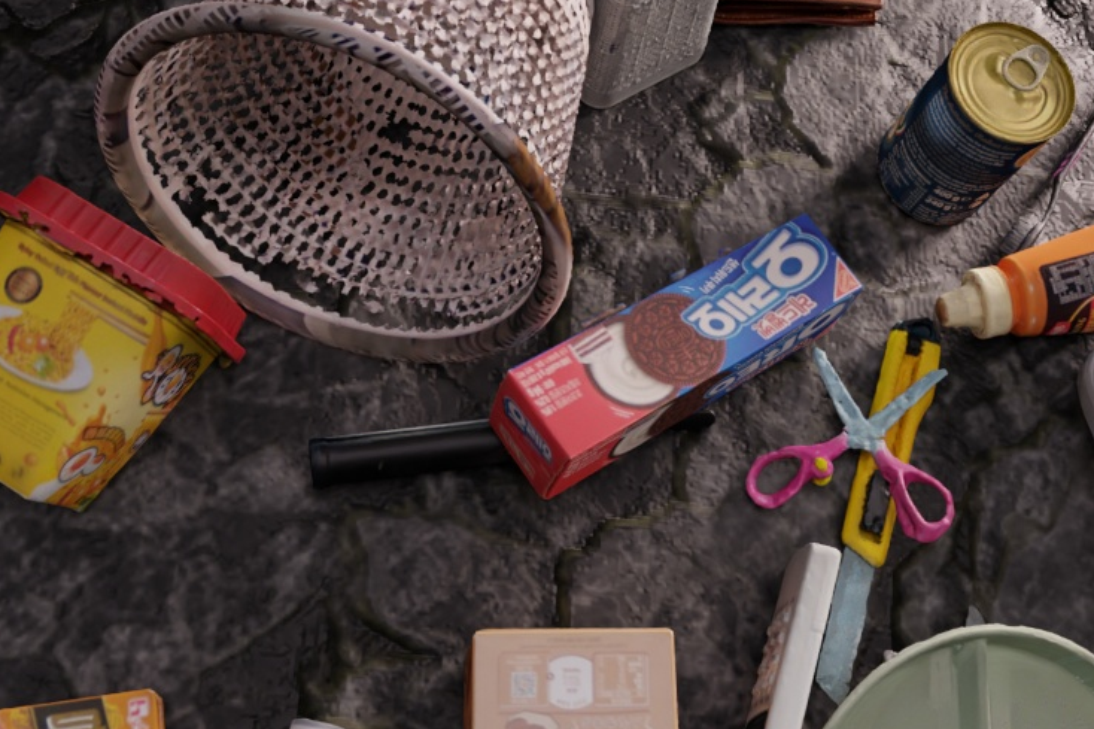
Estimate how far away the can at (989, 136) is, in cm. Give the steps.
Edge pixels: (1050, 43), (892, 201)
Actual size ≈ 12.9 cm
Size in pixels = √((1050 - 892)² + (201 - 43)²) = 223 px
Focal length ≈ 1370 px
Depth = focal length × actual size / size in pixels = 1370 × 12.9 / 223 = 79.3 cm
